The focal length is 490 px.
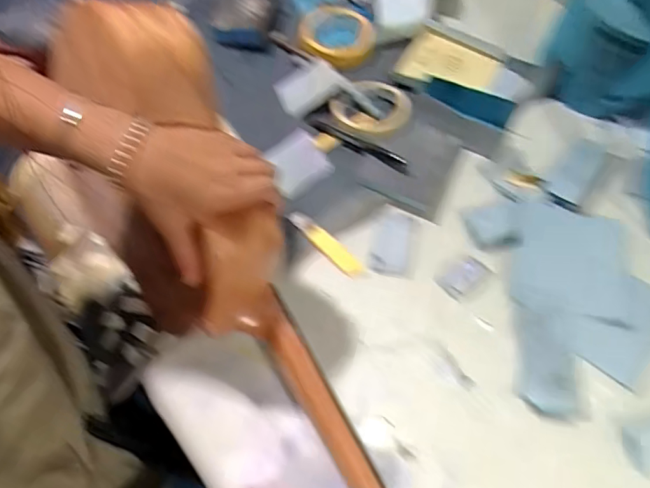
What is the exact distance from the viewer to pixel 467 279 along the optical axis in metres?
0.55

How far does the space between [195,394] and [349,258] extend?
0.721 ft

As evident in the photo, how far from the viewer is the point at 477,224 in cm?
57.4

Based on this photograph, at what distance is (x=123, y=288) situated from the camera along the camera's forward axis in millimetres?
544

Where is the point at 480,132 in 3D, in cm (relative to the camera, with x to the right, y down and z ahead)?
(20.2, -14.5, 64.1)

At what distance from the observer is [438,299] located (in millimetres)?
543

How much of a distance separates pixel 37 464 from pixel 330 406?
0.782 feet

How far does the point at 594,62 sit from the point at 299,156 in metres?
0.38

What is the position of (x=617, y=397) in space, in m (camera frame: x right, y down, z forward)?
(0.293, 0.154, 0.495)

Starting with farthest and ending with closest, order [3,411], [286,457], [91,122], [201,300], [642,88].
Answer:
[642,88] > [286,457] > [201,300] > [91,122] > [3,411]

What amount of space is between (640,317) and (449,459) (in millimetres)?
263

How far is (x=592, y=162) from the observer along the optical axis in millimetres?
625

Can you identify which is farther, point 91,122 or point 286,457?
point 286,457

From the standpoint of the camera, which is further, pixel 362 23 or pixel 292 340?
pixel 362 23

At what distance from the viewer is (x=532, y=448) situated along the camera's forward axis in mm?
473

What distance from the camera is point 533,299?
543 mm

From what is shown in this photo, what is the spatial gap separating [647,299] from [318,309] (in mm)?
362

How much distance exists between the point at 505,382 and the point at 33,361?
425 mm

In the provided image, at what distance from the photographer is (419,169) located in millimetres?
611

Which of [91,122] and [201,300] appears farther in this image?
[201,300]

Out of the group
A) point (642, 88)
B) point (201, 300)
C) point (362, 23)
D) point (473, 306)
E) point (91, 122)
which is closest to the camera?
point (91, 122)

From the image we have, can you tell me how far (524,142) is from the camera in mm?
643

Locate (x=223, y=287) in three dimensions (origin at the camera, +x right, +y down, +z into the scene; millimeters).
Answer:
(-83, 36, 406)
